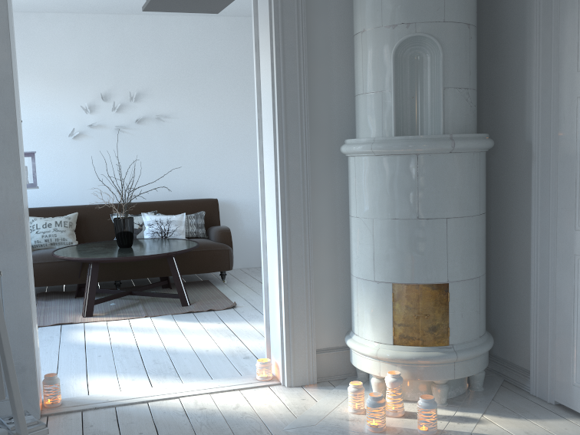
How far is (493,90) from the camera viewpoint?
3.82m

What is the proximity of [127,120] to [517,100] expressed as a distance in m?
4.70

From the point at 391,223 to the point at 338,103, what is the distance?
814 millimetres

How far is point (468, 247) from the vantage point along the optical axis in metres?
3.36

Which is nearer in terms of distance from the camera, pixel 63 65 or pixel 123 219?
pixel 123 219

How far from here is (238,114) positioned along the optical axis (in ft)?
25.0

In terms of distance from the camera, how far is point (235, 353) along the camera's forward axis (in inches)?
174

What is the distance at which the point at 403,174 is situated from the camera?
10.8 feet

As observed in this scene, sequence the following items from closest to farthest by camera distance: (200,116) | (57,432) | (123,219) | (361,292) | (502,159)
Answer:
(57,432) → (361,292) → (502,159) → (123,219) → (200,116)

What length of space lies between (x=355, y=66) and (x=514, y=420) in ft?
6.25

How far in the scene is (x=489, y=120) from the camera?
12.7 ft

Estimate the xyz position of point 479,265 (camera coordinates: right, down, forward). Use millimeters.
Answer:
(947, 243, 3432)

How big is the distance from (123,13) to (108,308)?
3.19 metres

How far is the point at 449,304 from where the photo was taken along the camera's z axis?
3.34 metres

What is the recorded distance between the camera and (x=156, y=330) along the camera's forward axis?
5.09 m

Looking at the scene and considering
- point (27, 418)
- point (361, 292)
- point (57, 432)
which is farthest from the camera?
point (361, 292)

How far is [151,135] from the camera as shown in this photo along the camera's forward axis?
7.36 m

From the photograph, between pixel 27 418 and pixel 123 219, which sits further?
pixel 123 219

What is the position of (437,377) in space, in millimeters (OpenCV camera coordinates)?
(725, 788, 3345)

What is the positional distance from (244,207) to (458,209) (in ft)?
15.2

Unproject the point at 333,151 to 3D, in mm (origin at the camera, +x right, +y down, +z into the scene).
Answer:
(238, -363, 3770)

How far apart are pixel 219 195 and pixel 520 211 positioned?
4476mm

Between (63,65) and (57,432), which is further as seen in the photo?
(63,65)
